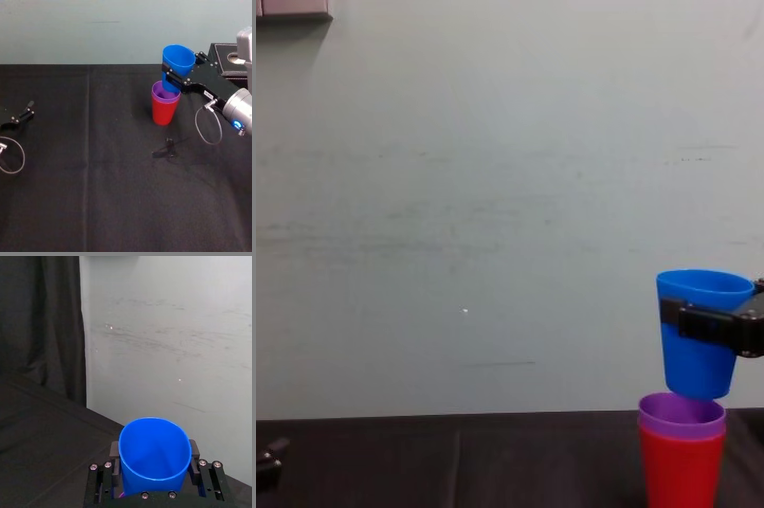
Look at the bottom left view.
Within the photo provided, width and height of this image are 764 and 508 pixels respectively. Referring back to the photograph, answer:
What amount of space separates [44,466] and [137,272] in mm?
637

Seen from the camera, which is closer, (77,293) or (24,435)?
(24,435)

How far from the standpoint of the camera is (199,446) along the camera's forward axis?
2.386 feet

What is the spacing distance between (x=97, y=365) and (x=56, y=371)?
0.573 ft

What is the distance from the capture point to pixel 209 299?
579 millimetres

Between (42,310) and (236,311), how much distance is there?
0.69 meters

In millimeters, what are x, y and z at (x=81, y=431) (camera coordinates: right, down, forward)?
(-105, 117, 492)

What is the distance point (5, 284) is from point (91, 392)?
0.54 metres

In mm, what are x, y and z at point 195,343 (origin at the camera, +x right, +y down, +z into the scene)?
(219, -121, 638)

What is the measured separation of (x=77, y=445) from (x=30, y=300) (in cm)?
60.1

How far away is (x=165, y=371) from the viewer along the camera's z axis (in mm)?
730

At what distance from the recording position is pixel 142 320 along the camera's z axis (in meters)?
0.74

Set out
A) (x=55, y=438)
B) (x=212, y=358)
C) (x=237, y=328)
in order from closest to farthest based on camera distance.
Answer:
(x=55, y=438) → (x=237, y=328) → (x=212, y=358)

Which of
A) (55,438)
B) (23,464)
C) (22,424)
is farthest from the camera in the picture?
(22,424)

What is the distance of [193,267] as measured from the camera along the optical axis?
22.93 inches

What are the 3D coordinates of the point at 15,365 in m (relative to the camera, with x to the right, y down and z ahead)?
(-0.429, -0.062, 0.835)

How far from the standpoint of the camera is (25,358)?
33.21 inches

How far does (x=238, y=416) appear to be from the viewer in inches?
24.12

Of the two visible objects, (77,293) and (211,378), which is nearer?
(211,378)

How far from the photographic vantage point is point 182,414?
73.4 centimetres

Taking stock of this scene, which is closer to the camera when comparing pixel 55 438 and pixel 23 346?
pixel 55 438

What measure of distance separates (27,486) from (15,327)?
62.1cm

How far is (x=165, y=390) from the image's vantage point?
0.76 metres
